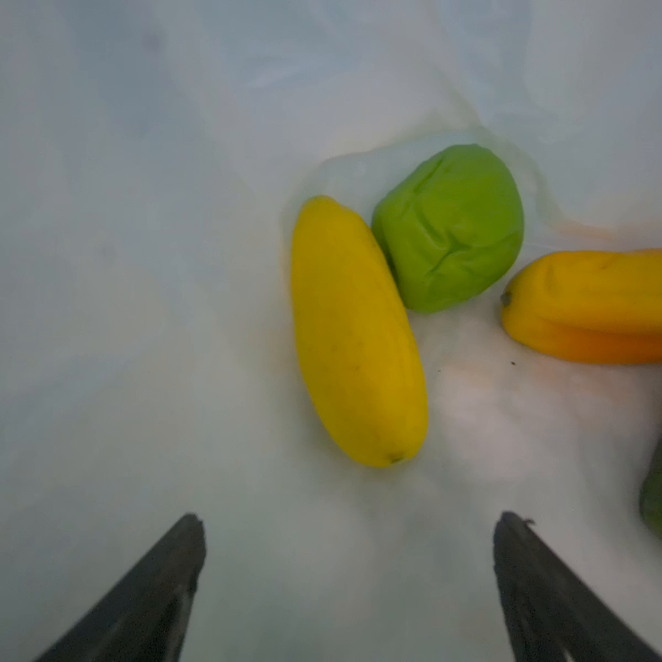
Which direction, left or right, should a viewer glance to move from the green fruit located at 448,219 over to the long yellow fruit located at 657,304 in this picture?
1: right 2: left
1: right
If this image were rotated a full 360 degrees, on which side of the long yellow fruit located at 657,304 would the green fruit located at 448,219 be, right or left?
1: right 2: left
2: left
